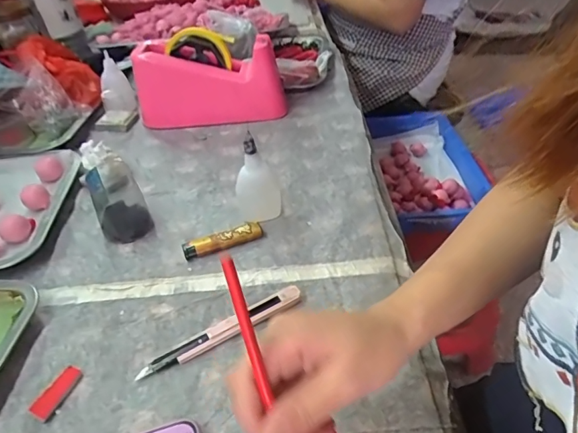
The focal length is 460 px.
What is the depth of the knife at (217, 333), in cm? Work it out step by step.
Opposite edges: (135, 378), (300, 290)
Real size across the view ≈ 15.4 cm
Size in pixels = √((300 - 135)² + (378 - 290)²) = 187 px
Distance from the camera = focal length × real size / size in pixels = 460 × 15.4 / 187 = 37.9 cm
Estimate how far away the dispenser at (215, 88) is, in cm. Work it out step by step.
Opposite edges: (137, 87), (279, 74)
Real size across the view ≈ 19.7 cm
Size in pixels = √((279 - 137)² + (87 - 74)²) = 143 px
Distance from the camera = focal length × real size / size in pixels = 460 × 19.7 / 143 = 63.4 cm
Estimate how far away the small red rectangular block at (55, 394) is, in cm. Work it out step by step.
Opposite edges: (77, 367), (36, 418)
Real size across the view ≈ 4.9 cm
Size in pixels = √((77 - 36)² + (418 - 367)²) = 65 px
Distance from the camera = focal length × real size / size in pixels = 460 × 4.9 / 65 = 34.7 cm
